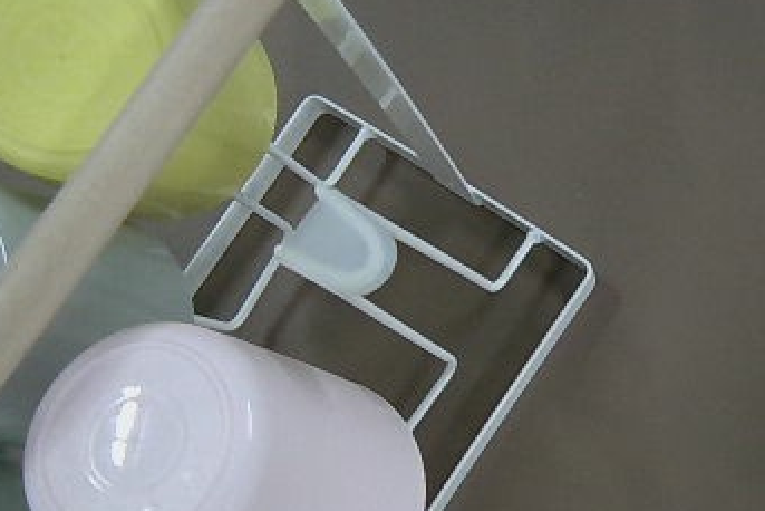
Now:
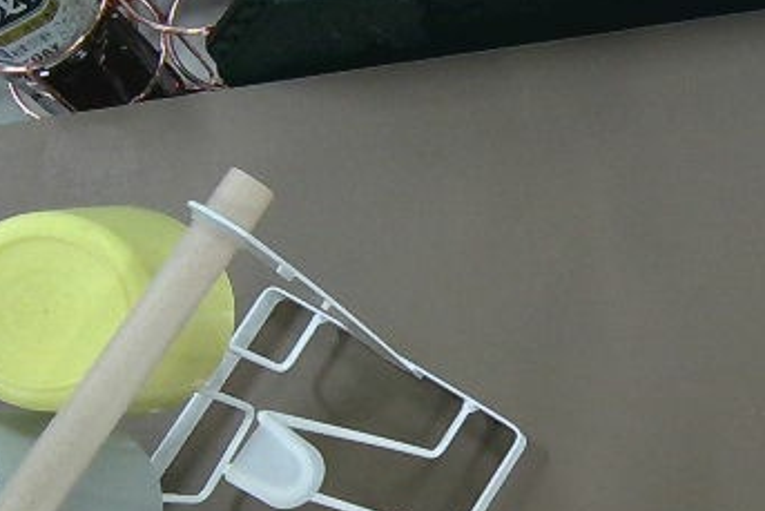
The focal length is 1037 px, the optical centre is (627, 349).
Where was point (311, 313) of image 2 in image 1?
[356, 127]
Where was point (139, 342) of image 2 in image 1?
[176, 87]
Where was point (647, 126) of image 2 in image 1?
out of view
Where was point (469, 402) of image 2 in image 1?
[534, 232]
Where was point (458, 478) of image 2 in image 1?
[518, 318]
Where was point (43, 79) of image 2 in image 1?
out of view
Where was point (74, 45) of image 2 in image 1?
out of view
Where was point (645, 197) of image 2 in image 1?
[738, 11]
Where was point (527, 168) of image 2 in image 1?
out of view
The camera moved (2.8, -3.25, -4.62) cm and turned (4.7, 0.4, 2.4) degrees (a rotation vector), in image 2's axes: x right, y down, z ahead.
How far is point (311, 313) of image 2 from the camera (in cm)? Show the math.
Match in image 1: (356, 127)
Lens distortion: small
Corrected for the turn = (356, 127) rotated by (-4.7, -0.4, -2.4) degrees = (345, 226)
Disparity in y = 226 - 313 = -87 px
Pixels from centre = 226 - 349 = -123 px
Depth = (focal length * move down - pixels from centre * move ahead) / disparity = (1037 * (-3.25) - (-123) * (-4.62)) / (-87) = (-3370.25 - 568.26) / (-87) = -3938.51 / (-87) = 45.3 cm
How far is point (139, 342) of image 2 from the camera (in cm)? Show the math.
Match in image 1: (176, 87)
Lens distortion: small
Corrected for the turn = (176, 87) rotated by (-4.7, -0.4, -2.4) degrees = (166, 194)
Disparity in y = 194 - 342 = -148 px
Pixels from centre = 194 - 349 = -155 px
Depth = (focal length * move down - pixels from centre * move ahead) / disparity = (1037 * (-3.25) - (-155) * (-4.62)) / (-148) = (-3370.25 - 716.1) / (-148) = -4086.35 / (-148) = 27.6 cm
